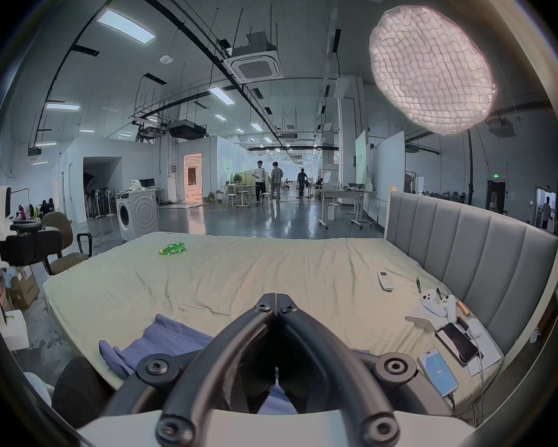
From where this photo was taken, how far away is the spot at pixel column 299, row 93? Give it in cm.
613.2 centimetres
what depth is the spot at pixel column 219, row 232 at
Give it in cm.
323.7 centimetres
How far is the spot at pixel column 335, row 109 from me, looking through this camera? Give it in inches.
236.6 inches
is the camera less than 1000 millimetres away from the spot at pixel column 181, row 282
yes
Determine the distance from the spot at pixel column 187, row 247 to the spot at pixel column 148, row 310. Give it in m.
0.625 metres
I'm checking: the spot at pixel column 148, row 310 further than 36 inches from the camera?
no
